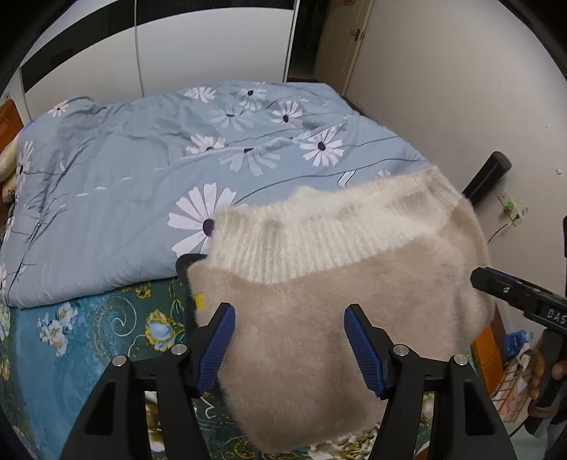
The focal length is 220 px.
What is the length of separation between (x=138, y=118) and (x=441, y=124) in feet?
5.857

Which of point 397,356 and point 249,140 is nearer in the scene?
point 397,356

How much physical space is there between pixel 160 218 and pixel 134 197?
137 mm

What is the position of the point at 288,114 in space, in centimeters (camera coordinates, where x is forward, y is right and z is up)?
(68.8, 1.3, 47.4)

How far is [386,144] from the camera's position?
20.98 inches

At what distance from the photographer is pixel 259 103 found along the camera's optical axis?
730mm

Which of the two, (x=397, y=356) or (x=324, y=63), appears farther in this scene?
(x=324, y=63)

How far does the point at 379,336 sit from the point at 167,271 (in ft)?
1.430

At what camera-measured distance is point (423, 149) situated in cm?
127.8

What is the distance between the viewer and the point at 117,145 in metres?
0.561

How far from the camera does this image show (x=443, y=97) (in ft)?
3.065

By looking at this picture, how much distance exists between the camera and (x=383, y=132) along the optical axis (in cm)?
56.8

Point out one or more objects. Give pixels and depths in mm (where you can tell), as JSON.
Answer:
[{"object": "basket", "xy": [510, 385]}, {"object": "blue daisy duvet", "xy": [141, 176], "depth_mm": 513}, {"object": "teal floral bedsheet", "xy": [71, 354]}]

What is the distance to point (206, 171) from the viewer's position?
19.89 inches

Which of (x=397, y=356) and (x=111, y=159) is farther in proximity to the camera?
(x=111, y=159)

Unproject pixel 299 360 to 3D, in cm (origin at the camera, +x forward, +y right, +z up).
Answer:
(11.4, 0.8, -6.6)

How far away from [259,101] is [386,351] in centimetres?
92.3

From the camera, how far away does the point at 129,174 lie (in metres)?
0.512
